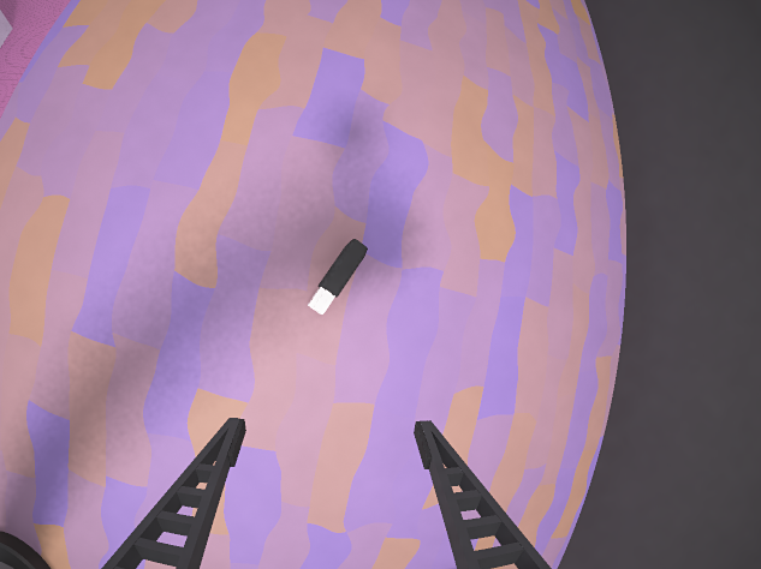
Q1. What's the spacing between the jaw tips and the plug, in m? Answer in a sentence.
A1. It's 0.155 m.

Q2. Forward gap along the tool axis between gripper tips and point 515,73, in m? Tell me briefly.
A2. Approx. 0.294 m.

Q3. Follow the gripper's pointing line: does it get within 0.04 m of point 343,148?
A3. No

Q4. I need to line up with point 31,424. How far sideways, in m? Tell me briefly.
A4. Just about 0.228 m to the left.

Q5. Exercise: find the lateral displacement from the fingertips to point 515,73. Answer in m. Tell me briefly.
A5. 0.202 m to the right.

